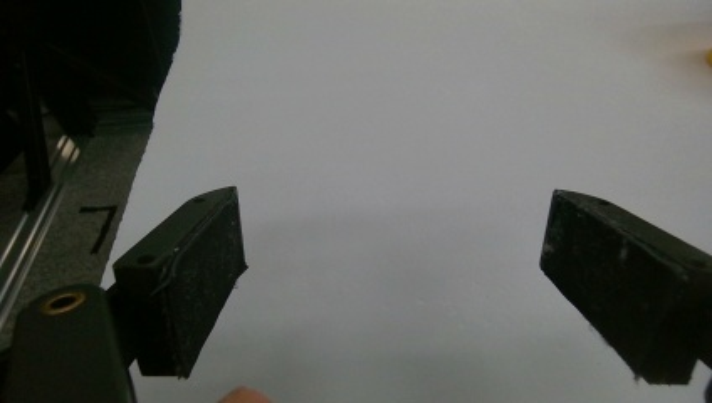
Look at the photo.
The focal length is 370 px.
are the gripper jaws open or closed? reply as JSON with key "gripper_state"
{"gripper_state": "open"}
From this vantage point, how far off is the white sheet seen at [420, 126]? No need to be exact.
about 0.22 m
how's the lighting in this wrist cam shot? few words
dim, with dark shadows at left
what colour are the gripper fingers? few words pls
black / very dark
